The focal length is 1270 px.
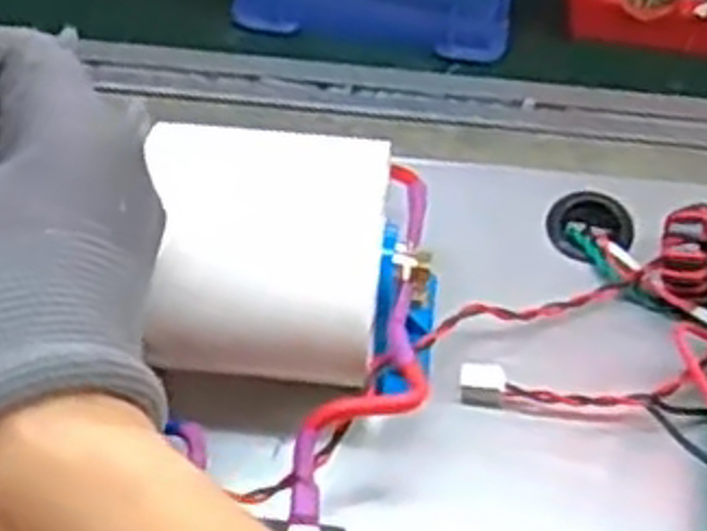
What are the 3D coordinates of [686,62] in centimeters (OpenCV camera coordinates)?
(24.8, -15.1, 94.1)

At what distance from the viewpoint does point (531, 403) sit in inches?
15.94

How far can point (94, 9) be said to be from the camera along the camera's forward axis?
998 mm

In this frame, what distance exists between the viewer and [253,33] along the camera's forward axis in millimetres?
920

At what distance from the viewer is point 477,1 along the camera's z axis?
2.885 feet

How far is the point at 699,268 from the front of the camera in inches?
16.31

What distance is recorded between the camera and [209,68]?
0.92 meters

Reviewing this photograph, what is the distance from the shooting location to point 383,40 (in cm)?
90.9

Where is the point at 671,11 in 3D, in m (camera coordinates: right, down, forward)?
(0.221, -0.177, 0.881)

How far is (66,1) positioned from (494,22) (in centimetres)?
33.9

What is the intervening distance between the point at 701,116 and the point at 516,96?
0.425ft

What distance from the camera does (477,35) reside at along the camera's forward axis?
3.019 ft

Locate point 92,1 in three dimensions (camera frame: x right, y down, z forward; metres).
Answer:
(-0.206, -0.208, 0.994)

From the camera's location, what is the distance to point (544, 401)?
0.40 meters

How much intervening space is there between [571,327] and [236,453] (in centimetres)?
12.0
